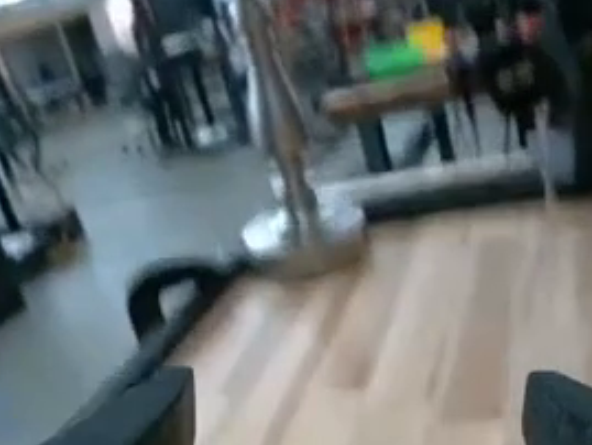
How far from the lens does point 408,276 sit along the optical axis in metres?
0.615

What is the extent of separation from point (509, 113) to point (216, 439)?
339 mm

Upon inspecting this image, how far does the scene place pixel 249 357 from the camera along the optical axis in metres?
0.551

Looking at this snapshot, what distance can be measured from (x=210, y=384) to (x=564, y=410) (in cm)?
45.8

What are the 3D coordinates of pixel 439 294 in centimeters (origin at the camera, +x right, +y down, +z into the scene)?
(11.4, 5.8, 56.6)

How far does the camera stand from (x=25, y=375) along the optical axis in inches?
90.81

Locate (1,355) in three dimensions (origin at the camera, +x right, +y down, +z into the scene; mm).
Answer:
(-1051, 476, 2512)

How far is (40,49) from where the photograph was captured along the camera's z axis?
3.856 metres

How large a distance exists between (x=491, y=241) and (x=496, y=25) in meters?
0.185

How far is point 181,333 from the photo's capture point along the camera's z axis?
62.1 centimetres

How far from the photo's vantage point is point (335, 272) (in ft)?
2.185

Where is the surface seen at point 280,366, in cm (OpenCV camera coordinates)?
(-1.1, 10.7, 52.1)

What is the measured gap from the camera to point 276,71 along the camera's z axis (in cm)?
64.6

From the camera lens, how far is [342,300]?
0.603 m

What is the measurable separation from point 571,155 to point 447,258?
0.186m

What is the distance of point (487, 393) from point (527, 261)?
0.188m

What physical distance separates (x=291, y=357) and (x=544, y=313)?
0.185 m

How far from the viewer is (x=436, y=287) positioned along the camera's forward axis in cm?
57.6
